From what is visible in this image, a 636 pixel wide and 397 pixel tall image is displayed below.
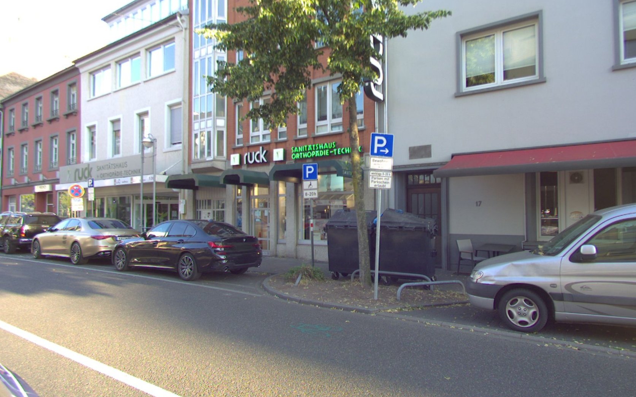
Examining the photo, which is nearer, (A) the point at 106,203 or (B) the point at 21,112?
(A) the point at 106,203

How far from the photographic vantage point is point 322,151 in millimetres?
12134

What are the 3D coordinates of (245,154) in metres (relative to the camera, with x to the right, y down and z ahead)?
(-2.69, -1.57, 14.12)

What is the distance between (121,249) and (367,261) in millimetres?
6986

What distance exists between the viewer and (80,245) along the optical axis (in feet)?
38.8

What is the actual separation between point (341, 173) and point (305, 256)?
3.52 m

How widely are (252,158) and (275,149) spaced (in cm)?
105

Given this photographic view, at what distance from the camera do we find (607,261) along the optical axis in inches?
176

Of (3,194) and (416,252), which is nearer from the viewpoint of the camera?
(416,252)

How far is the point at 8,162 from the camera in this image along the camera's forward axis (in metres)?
27.9

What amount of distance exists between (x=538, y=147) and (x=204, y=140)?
12.8 meters

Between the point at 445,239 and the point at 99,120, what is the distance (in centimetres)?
1911

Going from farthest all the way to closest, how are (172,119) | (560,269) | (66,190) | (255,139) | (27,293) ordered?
(66,190) > (172,119) > (255,139) > (27,293) > (560,269)

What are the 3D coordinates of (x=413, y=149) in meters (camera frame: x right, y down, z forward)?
(2.69, -1.33, 10.64)

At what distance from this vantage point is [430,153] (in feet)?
34.0

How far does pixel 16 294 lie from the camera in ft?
23.3

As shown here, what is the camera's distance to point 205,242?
8.57 m

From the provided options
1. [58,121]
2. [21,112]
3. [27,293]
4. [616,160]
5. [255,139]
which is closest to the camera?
[616,160]

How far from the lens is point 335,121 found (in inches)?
481

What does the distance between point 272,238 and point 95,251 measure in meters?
5.41

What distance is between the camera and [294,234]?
12.8 metres

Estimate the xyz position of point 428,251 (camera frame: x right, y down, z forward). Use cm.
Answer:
(227, 105, 772)

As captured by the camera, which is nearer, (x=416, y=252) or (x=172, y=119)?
(x=416, y=252)
